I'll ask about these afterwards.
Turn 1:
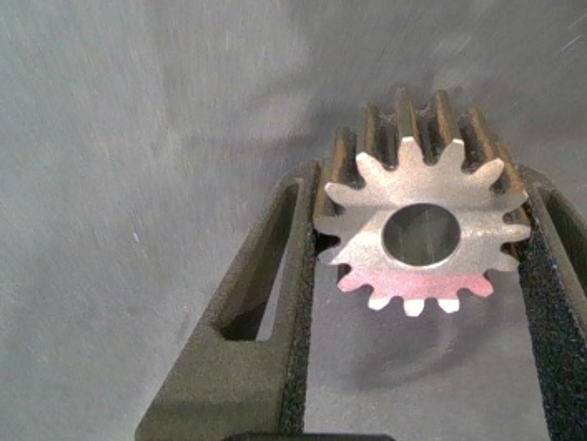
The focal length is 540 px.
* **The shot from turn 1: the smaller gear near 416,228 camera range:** 11.0cm
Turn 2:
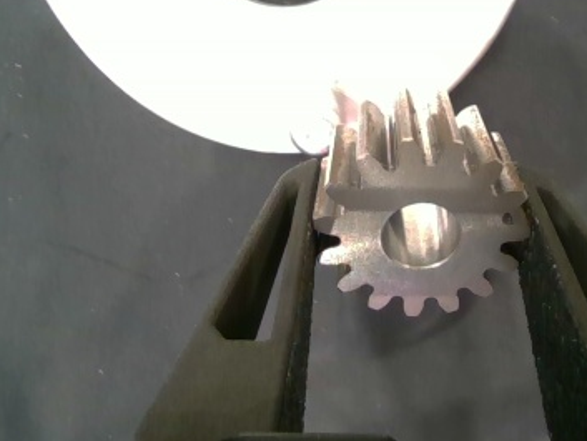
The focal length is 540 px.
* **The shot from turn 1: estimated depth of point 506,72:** 12.6cm
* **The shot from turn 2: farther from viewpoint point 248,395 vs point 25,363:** point 25,363
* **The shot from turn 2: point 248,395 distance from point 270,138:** 11.5cm
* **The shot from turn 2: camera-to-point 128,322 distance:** 22.0cm
